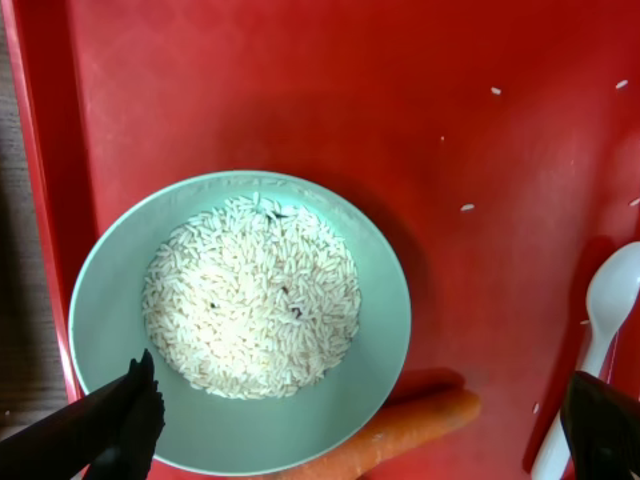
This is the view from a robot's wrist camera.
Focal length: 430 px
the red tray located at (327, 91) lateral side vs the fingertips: left
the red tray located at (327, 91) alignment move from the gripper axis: 0.014 meters to the left and 0.048 meters up
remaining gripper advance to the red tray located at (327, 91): 0.125 meters
